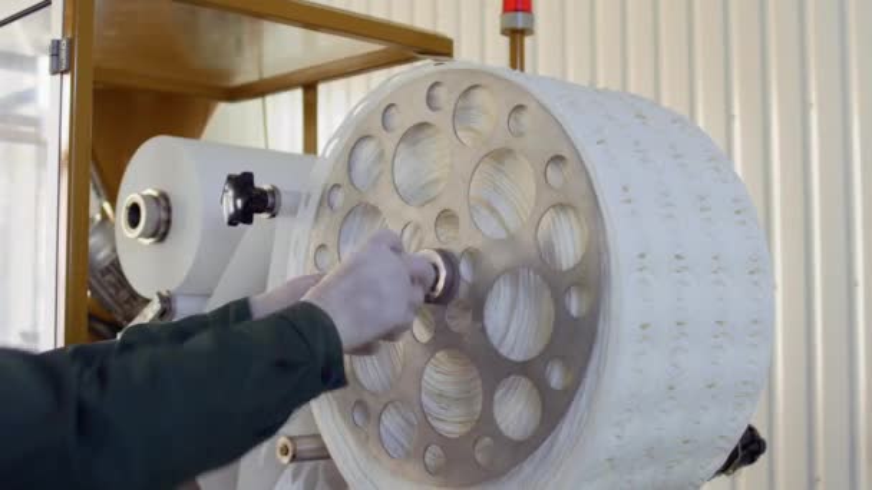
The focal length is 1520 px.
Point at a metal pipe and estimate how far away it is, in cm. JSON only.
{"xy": [301, 449], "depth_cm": 213.7}
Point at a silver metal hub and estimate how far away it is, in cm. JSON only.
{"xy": [147, 215], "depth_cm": 256.1}
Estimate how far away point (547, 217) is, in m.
1.907
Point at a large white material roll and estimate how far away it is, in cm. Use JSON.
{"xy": [195, 209], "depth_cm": 252.9}
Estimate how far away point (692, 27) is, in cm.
296.9
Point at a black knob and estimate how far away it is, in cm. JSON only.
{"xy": [247, 199], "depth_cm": 220.4}
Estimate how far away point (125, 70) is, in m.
3.180
